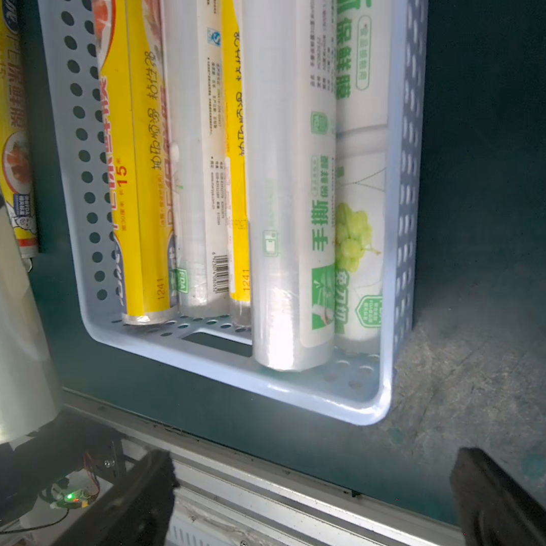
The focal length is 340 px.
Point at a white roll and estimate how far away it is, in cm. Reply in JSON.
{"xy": [288, 30], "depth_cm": 15.1}
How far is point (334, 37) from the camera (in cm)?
16.4
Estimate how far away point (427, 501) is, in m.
0.248
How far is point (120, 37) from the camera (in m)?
0.207
